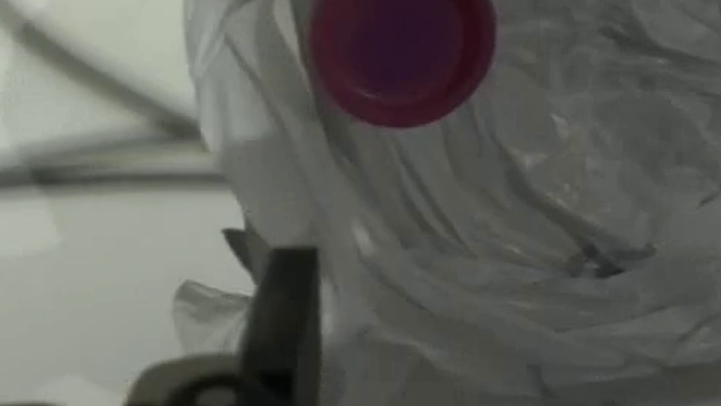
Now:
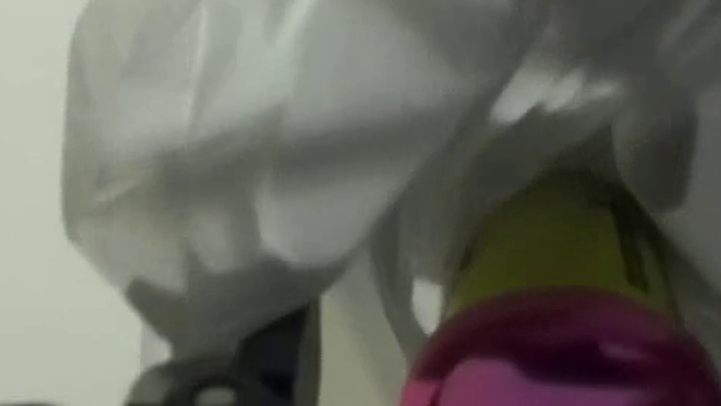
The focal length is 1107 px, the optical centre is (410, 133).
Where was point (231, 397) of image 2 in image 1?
on the gripper
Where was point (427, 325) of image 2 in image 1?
[293, 6]
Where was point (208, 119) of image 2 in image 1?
out of view
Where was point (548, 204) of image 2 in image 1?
out of view
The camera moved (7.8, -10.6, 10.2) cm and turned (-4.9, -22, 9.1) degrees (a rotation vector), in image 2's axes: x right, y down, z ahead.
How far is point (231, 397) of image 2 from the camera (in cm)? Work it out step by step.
Same point in image 1: it moves with the camera, so can't triangulate
Depth ~ 11.5 cm
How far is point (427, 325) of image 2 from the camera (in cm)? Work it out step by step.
Same point in image 1: (293, 6)
Lens distortion: small
With the camera's turn undone = (293, 6) rotated by (4.9, 22, -9.1) degrees = (699, -111)
Disparity in y = -111 - 325 = -436 px
Pixels from centre = -111 - 133 = -244 px
Depth = (focal length * move down - pixels from centre * move ahead) / disparity = (1107 * (-10.6) - (-244) * 10.2) / (-436) = (-11734.2 - (-2488.8)) / (-436) = -9245.4 / (-436) = 21.2 cm
